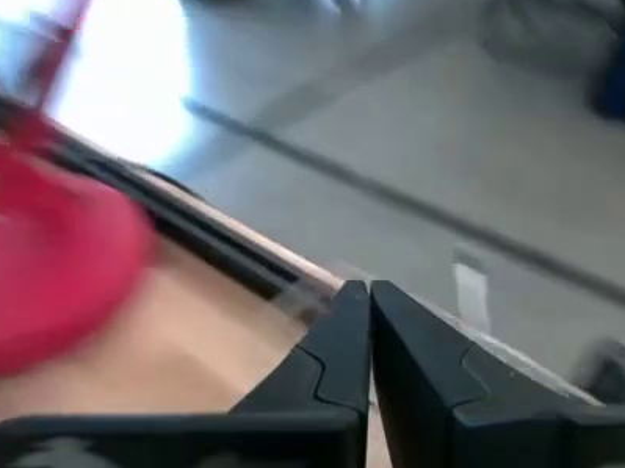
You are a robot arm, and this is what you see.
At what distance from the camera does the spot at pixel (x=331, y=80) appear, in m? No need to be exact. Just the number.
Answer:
2.44
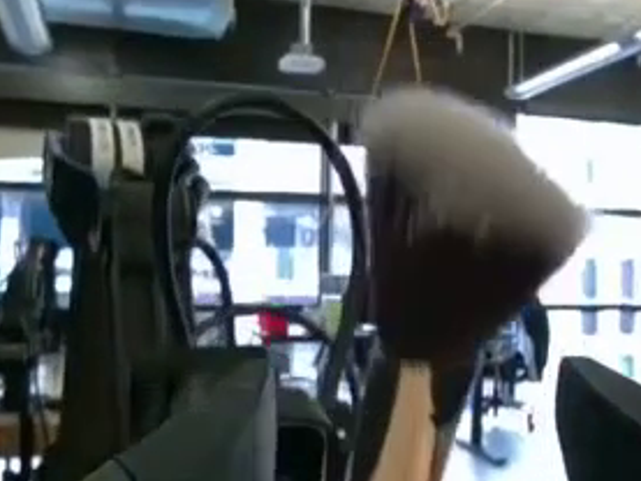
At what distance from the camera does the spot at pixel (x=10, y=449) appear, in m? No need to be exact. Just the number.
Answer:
1.47
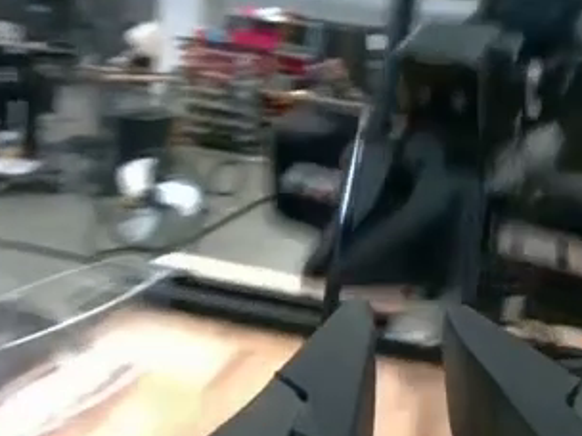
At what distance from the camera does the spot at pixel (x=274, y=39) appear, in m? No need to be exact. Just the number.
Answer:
4.42
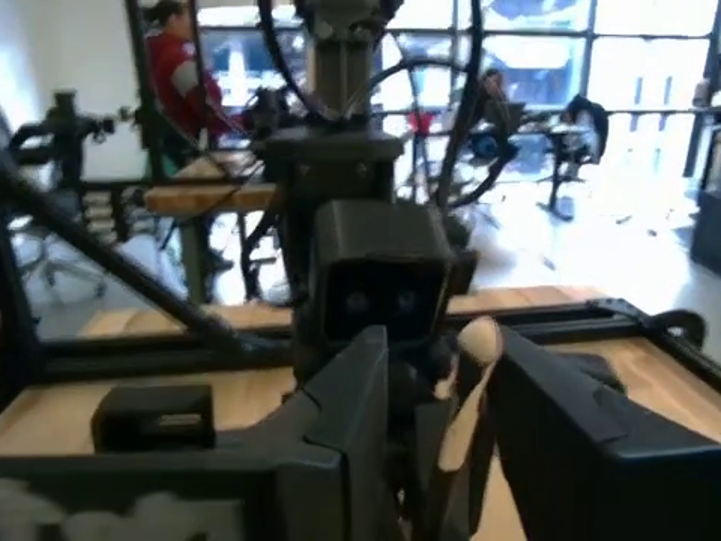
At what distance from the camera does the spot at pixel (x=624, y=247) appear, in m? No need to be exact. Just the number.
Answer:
3.56
